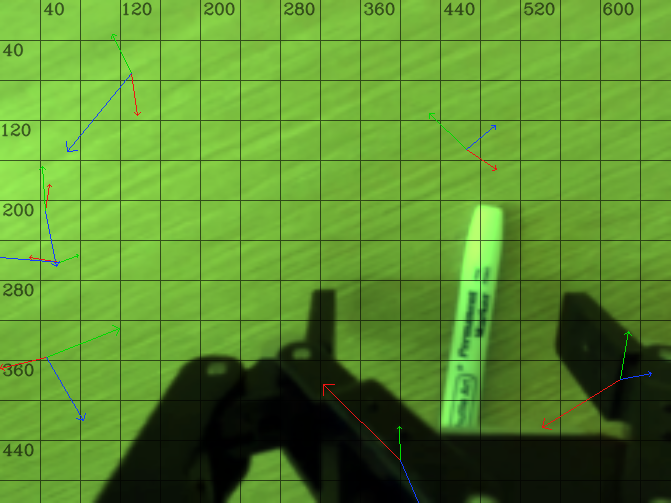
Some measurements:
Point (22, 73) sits 16.3cm from the camera.
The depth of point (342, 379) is 10.9cm.
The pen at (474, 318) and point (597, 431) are 6.9cm apart.
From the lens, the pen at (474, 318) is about 16.5cm away.
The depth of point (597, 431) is 18.3cm.
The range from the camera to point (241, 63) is 16.0cm.
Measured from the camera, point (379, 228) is 17.0cm away.
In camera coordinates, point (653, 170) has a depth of 16.2cm.
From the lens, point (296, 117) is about 16.3cm away.
